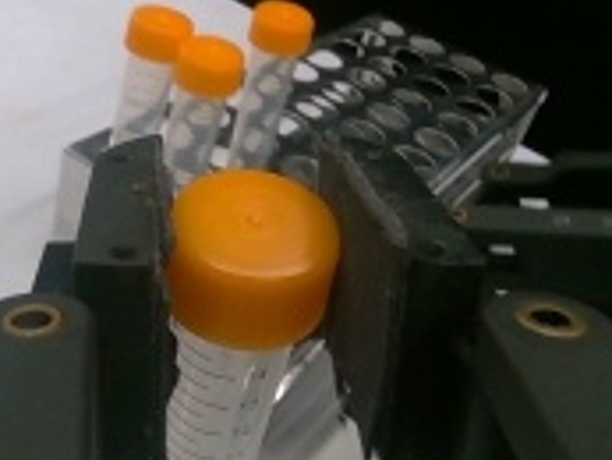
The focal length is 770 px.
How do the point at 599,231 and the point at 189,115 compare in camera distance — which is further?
the point at 189,115

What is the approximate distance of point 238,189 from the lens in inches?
4.38

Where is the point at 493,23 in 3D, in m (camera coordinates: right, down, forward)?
(0.244, -0.278, 1.074)

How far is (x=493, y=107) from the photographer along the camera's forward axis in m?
0.38

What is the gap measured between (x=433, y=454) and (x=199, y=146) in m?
0.17

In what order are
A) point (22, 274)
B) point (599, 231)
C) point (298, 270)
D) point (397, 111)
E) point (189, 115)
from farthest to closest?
point (397, 111), point (22, 274), point (189, 115), point (599, 231), point (298, 270)

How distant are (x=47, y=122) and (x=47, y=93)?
3.1 cm

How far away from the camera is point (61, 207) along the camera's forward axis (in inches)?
10.80

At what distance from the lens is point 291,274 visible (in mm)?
97

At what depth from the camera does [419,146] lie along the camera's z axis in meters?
0.33

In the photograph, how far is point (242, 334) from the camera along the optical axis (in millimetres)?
99

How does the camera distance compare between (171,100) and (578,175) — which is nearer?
(578,175)

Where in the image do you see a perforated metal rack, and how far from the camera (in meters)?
(429,115), 0.356 meters

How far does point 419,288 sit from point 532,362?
14 millimetres

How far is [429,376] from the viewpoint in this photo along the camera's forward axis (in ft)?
0.28

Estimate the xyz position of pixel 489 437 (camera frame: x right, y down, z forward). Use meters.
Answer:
(0.017, 0.020, 0.079)

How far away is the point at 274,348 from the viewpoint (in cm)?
10.2

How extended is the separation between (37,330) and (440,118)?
30.5cm
